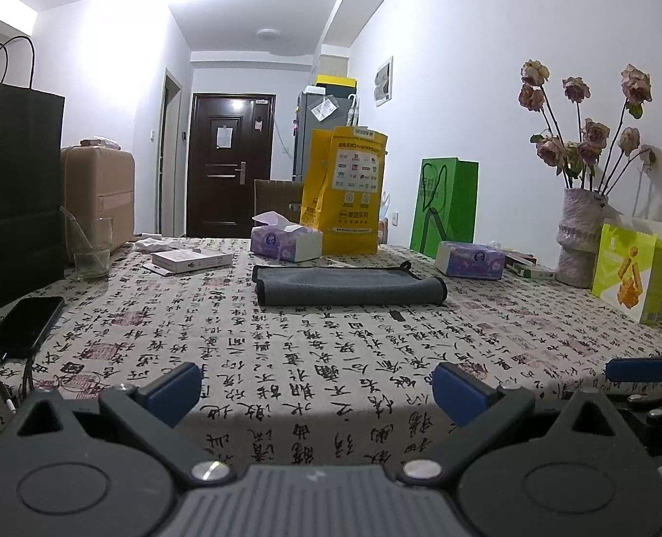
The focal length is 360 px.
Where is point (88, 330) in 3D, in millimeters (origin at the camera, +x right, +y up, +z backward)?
(-275, -69, -340)

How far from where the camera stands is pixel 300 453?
0.258 metres

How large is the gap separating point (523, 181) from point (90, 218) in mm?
1256

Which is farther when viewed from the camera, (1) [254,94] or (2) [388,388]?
(1) [254,94]

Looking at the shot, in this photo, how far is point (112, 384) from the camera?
255mm

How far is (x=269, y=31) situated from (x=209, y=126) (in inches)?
61.82

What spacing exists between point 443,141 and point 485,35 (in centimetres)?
60.1

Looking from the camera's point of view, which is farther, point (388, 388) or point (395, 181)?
point (395, 181)

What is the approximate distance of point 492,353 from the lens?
380 millimetres

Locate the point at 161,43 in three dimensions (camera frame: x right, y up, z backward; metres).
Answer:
(-1.624, 2.217, -2.761)

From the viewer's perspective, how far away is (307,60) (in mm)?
4311

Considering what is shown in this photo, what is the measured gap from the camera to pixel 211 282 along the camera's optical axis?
1.843 ft

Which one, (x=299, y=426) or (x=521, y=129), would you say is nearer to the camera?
(x=299, y=426)

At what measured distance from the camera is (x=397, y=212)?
2.281m

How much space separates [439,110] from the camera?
1695 millimetres

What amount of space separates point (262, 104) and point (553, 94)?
4320 millimetres

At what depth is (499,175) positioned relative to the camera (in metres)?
1.253
